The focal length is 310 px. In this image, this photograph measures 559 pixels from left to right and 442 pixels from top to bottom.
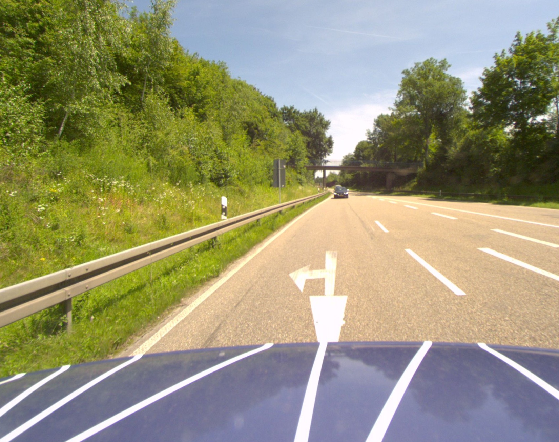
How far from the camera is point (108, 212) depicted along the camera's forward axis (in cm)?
954

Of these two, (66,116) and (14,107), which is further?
(66,116)

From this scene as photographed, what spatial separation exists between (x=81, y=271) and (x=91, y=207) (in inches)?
169

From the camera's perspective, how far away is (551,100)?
75.5 ft

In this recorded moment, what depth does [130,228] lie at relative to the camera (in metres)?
9.52

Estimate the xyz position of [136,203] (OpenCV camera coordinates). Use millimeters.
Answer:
(-4801, -689, 11501)

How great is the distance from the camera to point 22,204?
757 cm

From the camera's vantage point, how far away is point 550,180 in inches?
875

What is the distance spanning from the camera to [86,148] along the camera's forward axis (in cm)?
1434

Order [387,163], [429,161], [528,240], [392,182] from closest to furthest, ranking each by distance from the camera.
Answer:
[528,240] < [429,161] < [392,182] < [387,163]

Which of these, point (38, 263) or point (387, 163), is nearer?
point (38, 263)

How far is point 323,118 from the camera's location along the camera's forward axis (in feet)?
241

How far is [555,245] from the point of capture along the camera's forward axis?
23.0ft

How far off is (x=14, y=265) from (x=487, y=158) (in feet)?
126

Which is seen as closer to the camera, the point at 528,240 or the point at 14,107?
the point at 528,240

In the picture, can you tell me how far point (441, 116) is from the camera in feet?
138

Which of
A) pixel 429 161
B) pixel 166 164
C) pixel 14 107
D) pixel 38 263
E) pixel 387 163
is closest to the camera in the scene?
pixel 38 263

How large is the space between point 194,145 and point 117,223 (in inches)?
444

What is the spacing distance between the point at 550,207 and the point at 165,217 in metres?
21.7

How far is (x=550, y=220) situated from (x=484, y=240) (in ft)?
20.4

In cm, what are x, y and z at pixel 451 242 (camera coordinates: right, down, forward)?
(479, 60, 802)

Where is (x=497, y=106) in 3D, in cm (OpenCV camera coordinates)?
(1918, -993, 2370)

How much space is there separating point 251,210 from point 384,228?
10.9m
